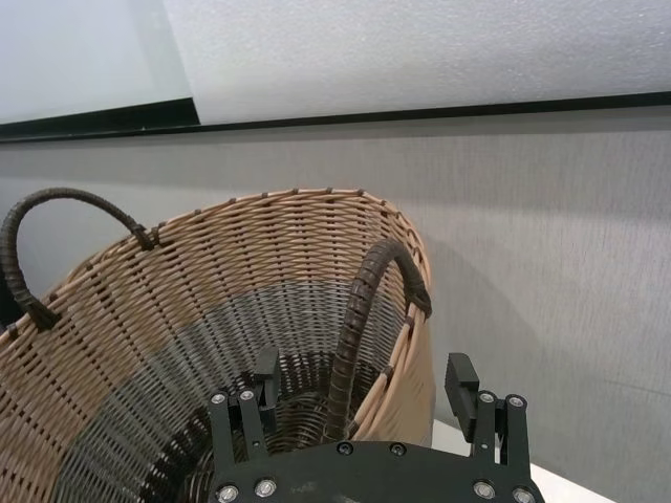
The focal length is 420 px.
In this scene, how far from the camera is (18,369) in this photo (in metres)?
0.367

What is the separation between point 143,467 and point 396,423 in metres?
0.378

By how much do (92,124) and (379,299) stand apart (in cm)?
84.1

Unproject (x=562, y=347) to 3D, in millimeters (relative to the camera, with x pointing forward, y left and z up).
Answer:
(547, -303, -125)

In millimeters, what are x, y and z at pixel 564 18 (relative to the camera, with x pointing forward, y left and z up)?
(372, -208, 214)

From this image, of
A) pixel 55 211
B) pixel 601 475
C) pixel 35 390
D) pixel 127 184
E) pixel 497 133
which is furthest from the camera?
pixel 55 211

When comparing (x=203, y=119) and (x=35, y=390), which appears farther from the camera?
(x=203, y=119)

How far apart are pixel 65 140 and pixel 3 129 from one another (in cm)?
37.4

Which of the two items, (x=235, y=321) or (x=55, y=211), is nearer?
(x=235, y=321)

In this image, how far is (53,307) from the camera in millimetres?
392

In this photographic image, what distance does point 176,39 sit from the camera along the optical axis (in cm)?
64.9

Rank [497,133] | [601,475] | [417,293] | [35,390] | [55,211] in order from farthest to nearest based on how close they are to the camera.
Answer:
[55,211] > [601,475] > [497,133] > [35,390] > [417,293]

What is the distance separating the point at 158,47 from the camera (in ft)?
2.375

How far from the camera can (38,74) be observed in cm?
101.5

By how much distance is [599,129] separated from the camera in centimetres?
40.8

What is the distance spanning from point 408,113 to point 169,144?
534 mm

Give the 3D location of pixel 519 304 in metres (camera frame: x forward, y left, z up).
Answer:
(0.554, -0.247, -0.068)

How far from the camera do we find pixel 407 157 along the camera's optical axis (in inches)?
21.45

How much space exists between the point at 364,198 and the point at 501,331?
29.1cm

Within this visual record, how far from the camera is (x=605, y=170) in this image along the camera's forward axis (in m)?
0.423

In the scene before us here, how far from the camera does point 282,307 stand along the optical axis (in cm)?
56.6

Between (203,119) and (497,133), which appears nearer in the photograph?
(497,133)

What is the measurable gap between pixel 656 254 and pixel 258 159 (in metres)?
0.564
